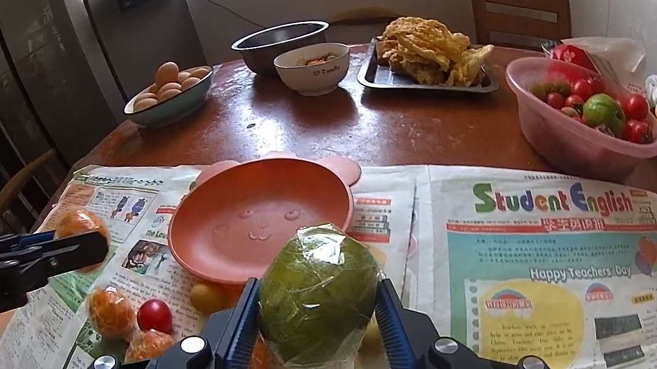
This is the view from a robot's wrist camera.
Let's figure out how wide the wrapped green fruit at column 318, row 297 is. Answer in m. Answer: That'd be about 0.040 m.
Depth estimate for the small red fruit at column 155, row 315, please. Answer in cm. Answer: 19.1 cm from the camera.
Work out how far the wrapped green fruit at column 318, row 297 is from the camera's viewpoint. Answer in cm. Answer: Roughly 9.4 cm.
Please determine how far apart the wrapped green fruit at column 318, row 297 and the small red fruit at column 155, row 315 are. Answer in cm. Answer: roughly 16.0 cm
